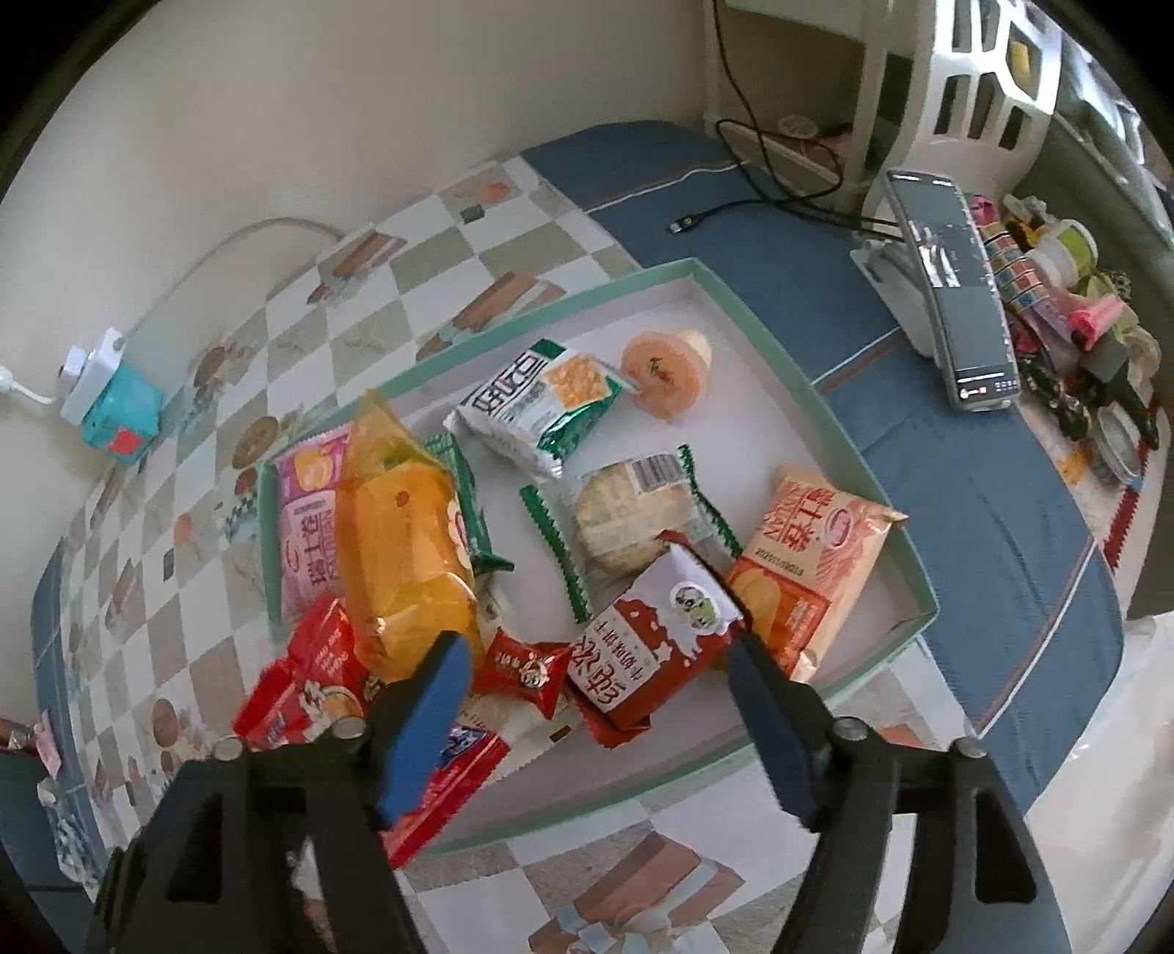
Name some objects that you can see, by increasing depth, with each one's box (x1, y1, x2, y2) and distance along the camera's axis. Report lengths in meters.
red snack package: [381, 722, 509, 868]; 0.117 m
red snack package: [233, 594, 379, 749]; 0.122 m
orange snack package: [335, 392, 484, 682]; 0.138 m
red snack package: [569, 533, 746, 730]; 0.151 m
red snack package: [472, 627, 572, 719]; 0.154 m
orange snack package: [729, 467, 907, 682]; 0.158 m
white green snack package: [445, 339, 624, 478]; 0.199 m
pink snack package: [274, 425, 349, 620]; 0.200 m
teal plastic box: [258, 260, 938, 848]; 0.218 m

